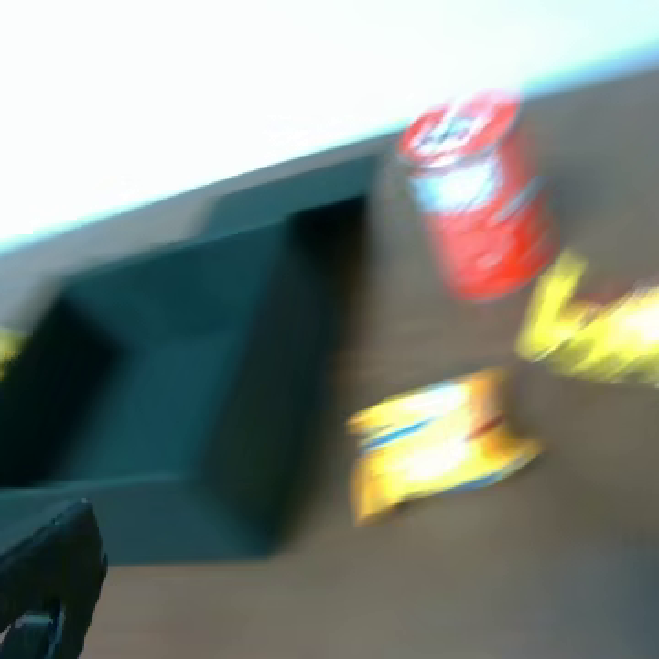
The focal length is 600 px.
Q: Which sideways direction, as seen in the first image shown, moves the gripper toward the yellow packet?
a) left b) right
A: b) right
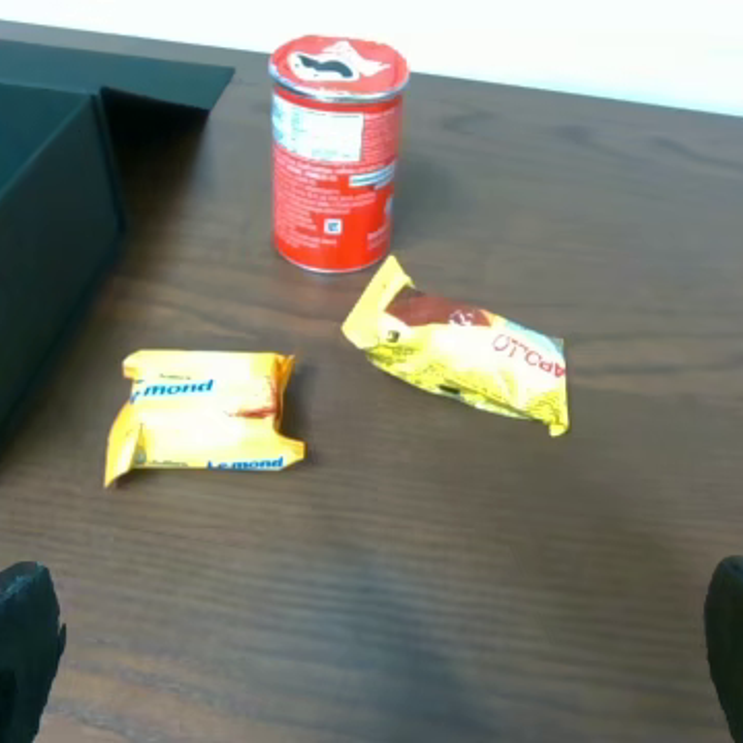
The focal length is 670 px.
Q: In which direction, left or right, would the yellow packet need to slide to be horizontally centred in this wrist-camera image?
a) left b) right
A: b) right
